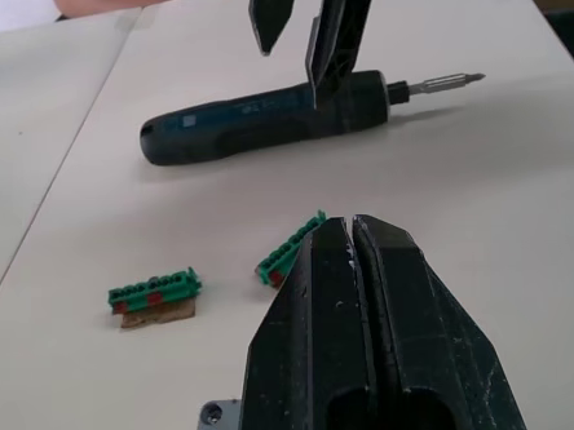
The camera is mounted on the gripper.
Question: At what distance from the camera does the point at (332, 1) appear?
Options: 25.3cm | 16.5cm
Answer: 25.3cm

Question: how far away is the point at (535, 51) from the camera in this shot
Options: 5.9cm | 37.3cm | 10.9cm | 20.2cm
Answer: 37.3cm

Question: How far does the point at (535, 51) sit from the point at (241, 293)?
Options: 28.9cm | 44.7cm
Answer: 28.9cm

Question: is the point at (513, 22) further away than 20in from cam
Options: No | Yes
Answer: No

